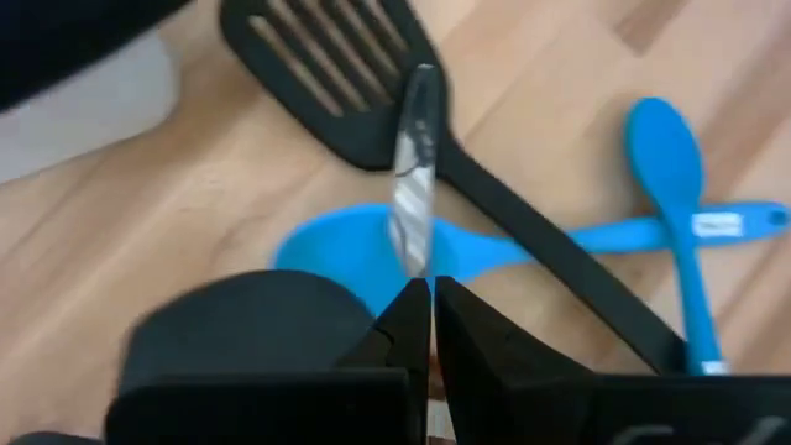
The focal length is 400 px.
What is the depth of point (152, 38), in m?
0.186
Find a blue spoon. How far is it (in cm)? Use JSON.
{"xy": [336, 247], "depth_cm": 17.9}
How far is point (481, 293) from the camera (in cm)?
20.6
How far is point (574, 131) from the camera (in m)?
0.214
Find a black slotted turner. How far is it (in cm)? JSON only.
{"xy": [352, 124], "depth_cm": 19.2}
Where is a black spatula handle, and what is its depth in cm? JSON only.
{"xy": [597, 288], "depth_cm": 19.3}
